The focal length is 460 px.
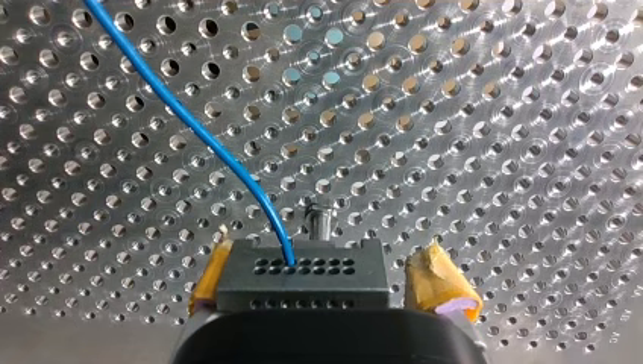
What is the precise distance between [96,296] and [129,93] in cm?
14.6

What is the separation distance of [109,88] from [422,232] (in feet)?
0.621

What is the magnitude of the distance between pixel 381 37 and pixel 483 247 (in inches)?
5.52

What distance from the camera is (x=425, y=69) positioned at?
0.227 m

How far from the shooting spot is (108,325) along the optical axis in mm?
316

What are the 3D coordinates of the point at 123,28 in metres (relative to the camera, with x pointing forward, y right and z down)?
(0.222, -0.097, -0.081)

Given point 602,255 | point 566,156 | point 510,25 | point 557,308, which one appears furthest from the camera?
point 557,308

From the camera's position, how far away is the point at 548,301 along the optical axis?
0.976 feet

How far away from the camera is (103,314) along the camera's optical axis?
31.1 cm

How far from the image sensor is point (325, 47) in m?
0.223

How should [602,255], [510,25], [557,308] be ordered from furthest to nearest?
[557,308] > [602,255] > [510,25]

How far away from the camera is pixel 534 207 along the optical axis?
0.263 meters

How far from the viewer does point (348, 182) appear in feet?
0.847

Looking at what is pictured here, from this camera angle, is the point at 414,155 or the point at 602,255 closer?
the point at 414,155

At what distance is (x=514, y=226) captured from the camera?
0.269 metres

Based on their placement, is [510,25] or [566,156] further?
[566,156]

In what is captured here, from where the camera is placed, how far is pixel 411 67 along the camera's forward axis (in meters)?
0.226

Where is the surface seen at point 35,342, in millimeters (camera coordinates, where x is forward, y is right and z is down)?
(326, -205, 105)

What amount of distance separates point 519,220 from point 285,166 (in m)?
0.139

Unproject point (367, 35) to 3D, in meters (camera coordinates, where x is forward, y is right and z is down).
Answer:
(0.220, 0.021, -0.076)

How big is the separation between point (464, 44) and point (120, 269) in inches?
9.53

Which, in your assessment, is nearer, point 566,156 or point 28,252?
point 566,156
